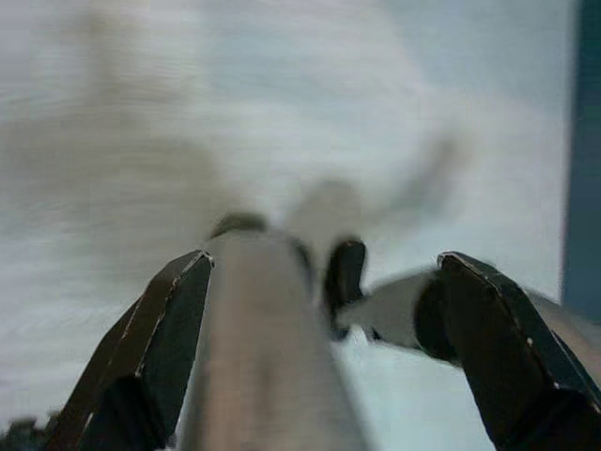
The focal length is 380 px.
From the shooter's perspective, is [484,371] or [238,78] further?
[238,78]

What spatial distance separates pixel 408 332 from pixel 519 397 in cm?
31.6

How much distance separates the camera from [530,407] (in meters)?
0.071

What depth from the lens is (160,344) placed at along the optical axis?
7.4 cm

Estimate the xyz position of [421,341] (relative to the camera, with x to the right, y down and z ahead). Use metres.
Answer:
(0.103, 0.104, 0.355)

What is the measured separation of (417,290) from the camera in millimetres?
370

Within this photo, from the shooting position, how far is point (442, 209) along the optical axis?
65.8cm

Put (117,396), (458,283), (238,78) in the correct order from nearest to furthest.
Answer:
(117,396) < (458,283) < (238,78)

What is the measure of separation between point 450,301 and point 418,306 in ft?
0.869

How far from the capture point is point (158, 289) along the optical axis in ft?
0.275

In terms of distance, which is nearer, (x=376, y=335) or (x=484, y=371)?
(x=484, y=371)

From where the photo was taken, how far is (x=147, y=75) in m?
0.505

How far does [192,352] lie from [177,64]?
509 millimetres

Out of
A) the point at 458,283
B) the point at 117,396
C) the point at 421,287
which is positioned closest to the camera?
the point at 117,396

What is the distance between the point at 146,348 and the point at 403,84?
623mm

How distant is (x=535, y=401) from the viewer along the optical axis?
70mm

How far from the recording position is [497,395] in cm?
8.1

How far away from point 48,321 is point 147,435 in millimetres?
548

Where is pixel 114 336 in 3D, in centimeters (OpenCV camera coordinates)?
(-3.8, 2.1, 7.5)

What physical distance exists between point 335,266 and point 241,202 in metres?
0.173

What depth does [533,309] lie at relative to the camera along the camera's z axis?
0.263ft

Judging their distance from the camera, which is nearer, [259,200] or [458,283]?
[458,283]

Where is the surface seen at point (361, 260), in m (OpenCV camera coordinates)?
(0.081, 0.051, 0.601)
